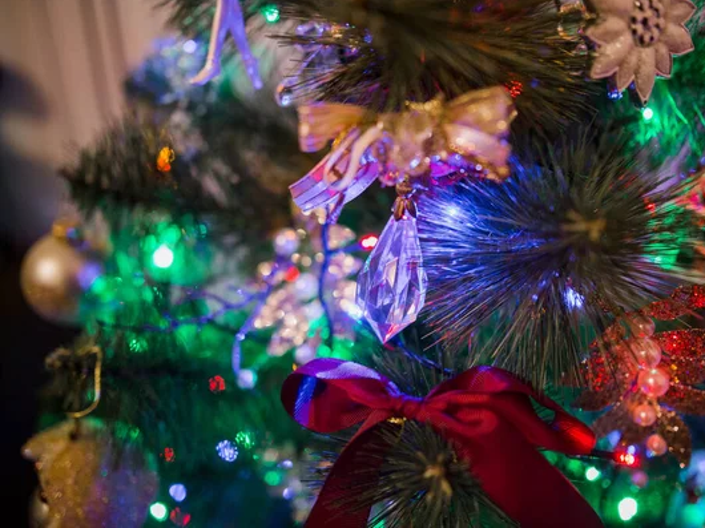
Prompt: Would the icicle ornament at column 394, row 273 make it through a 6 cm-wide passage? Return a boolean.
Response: true

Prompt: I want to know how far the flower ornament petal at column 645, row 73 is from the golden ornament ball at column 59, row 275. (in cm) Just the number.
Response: 40.3

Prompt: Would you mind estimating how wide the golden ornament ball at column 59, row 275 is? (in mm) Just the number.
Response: 50

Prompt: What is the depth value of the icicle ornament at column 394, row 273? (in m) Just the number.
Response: 0.325

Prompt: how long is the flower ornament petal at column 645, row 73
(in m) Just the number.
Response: 0.022

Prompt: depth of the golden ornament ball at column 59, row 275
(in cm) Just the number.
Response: 54.4

